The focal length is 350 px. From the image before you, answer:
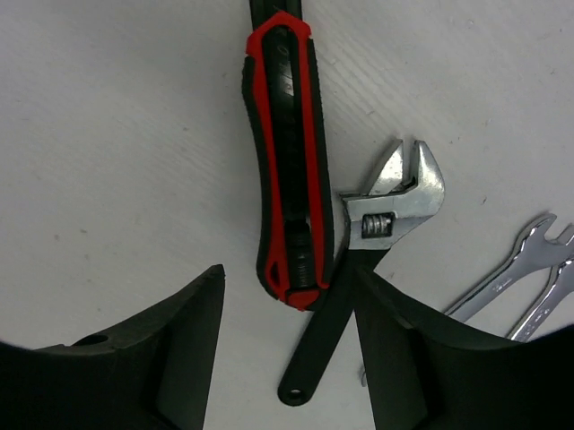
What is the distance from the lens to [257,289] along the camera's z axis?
204 mm

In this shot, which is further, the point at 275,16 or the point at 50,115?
the point at 50,115

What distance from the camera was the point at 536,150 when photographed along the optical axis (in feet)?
0.569

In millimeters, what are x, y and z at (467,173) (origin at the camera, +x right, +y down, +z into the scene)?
(89, -22, 177)

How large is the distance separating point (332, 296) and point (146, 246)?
0.348 feet

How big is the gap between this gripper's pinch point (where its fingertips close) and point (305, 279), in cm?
3.5

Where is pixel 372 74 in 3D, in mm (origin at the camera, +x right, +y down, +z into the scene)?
(36, -63, 156)

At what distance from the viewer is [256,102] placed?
0.143m

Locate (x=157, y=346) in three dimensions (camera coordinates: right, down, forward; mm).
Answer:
(-29, 27, 75)

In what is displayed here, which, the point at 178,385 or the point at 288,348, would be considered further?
the point at 288,348

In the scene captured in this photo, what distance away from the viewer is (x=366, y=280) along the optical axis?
0.393ft

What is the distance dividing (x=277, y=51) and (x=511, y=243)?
163 mm

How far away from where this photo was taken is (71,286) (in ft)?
0.652

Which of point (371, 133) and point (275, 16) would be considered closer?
point (275, 16)

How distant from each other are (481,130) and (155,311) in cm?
16.2

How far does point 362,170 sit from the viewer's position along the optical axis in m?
0.175

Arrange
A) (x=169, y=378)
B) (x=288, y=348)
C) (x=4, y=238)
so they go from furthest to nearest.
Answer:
(x=288, y=348) > (x=4, y=238) > (x=169, y=378)

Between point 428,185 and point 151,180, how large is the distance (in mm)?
135

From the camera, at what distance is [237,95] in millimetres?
157

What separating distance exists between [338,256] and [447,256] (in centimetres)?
6.3

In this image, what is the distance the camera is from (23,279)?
0.641ft

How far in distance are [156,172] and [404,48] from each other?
12.7 cm

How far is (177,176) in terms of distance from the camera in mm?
173

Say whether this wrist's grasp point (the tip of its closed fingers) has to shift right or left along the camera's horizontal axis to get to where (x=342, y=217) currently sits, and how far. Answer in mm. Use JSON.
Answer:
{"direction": "right", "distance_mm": 29}

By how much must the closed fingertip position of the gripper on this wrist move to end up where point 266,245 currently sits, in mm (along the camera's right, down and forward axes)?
(-10, -9, 26)

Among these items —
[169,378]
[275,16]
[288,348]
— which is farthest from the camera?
[288,348]

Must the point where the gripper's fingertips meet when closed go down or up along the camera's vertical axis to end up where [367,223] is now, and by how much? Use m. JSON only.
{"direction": "up", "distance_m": 0.020}
